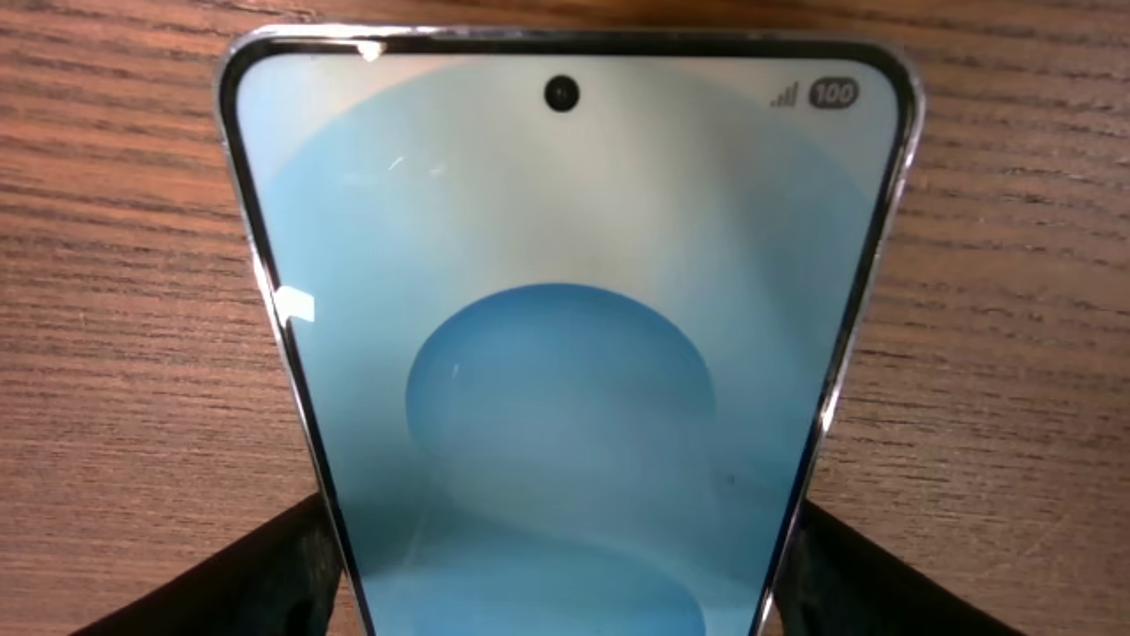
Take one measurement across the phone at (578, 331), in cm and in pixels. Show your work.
Physical size ≈ 7.0 cm
Endpoints: (274, 331), (853, 331)
Size in the image = 853 − 274 = 579 px
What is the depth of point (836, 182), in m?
0.061
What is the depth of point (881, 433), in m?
0.088
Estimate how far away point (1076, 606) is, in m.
0.108
